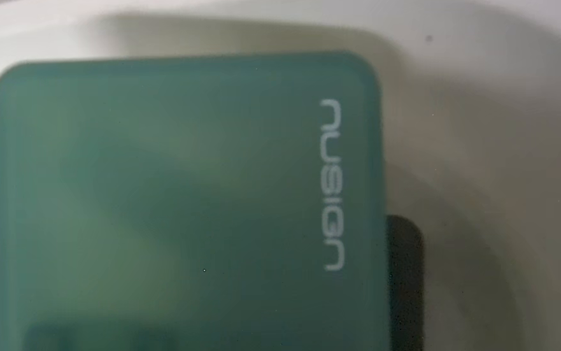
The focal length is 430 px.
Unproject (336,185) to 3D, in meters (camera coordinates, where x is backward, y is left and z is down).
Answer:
(-0.078, -0.009, 0.002)

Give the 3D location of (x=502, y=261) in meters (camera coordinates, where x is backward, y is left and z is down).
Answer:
(-0.137, -0.060, 0.024)

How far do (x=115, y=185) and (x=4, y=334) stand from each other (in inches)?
1.26

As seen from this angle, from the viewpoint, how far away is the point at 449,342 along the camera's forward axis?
0.135 metres

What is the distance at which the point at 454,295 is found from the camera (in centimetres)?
13.8

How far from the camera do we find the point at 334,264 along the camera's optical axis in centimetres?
7.6

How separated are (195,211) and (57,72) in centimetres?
3.5

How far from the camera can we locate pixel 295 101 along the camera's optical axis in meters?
0.079

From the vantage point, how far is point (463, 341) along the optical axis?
13.5 centimetres

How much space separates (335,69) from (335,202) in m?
0.021

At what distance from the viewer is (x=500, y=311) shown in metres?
0.134

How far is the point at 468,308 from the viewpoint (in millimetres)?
136

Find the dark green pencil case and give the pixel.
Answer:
[184,250]

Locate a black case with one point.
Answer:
(406, 314)

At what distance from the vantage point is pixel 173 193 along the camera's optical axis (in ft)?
0.243
